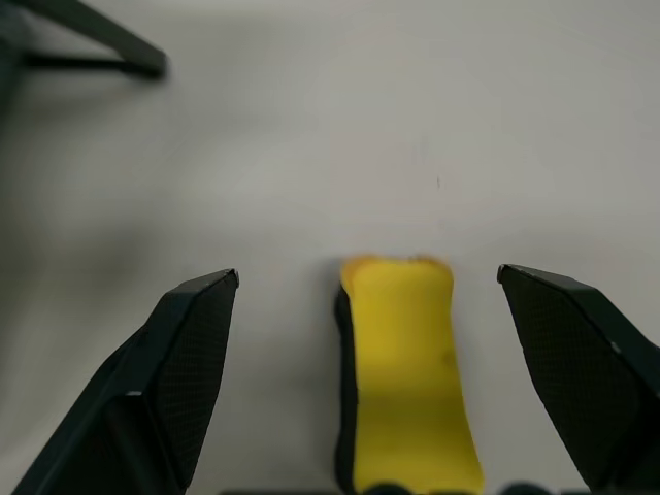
### The surface at [359, 474] or the surface at [107, 363]: which one is nearer the camera? Answer in a sentence.
Of the surface at [107, 363] and the surface at [359, 474], the one nearer the lens is the surface at [107, 363].

### The surface at [449, 380] or the surface at [585, 287]: which one is nearer the camera? Answer in a sentence.
Of the surface at [585, 287] and the surface at [449, 380], the one nearer the lens is the surface at [585, 287].

### The surface at [527, 318] or the surface at [590, 469]: which one is nearer the camera? Answer in a sentence.
Of the surface at [590, 469] and the surface at [527, 318], the one nearer the lens is the surface at [590, 469].

